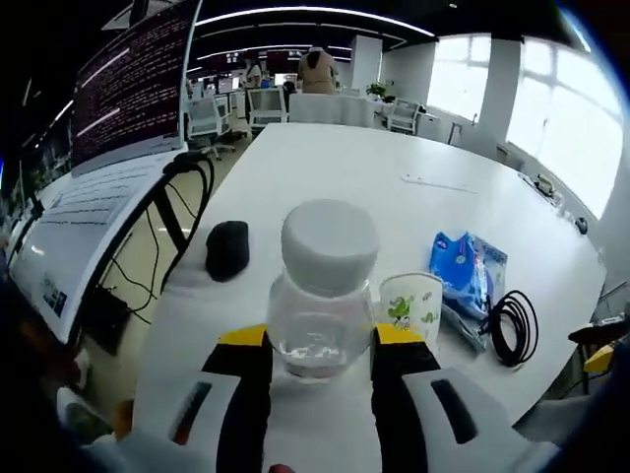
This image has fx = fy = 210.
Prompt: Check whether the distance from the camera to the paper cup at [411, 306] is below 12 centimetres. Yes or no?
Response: No

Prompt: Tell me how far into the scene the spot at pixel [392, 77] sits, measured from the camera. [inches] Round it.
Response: Close to 166 inches.

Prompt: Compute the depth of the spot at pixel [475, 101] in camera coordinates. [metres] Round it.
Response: 2.17 metres.

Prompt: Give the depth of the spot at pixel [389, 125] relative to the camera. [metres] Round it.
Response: Approximately 2.87 metres.

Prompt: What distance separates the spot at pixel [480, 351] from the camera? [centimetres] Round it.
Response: Its depth is about 17 centimetres.

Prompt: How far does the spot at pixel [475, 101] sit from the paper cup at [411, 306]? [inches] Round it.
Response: It comes to 154 inches.

